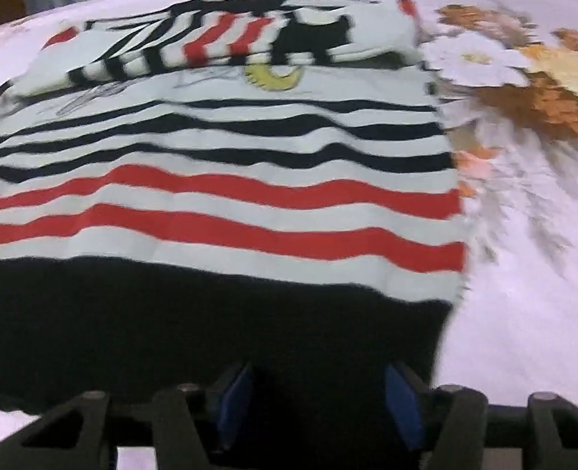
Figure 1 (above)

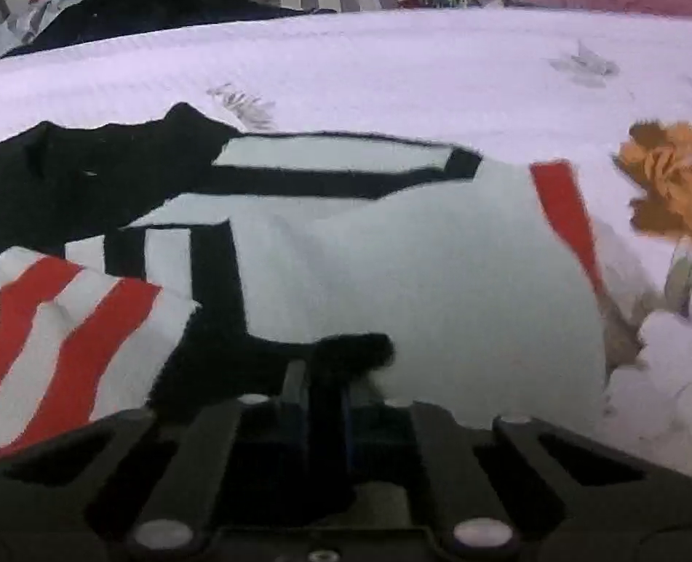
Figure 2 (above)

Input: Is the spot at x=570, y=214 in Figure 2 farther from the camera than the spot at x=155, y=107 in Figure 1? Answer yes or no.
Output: no
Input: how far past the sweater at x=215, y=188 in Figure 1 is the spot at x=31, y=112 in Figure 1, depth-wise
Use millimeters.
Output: 117
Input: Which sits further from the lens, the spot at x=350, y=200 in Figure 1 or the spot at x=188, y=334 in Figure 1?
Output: spot at x=350, y=200 in Figure 1
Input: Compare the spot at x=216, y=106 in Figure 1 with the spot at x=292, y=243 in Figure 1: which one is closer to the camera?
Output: spot at x=292, y=243 in Figure 1
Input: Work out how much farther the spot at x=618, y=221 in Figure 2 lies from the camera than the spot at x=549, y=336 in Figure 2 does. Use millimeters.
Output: 56
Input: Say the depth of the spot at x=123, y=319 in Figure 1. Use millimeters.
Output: 189
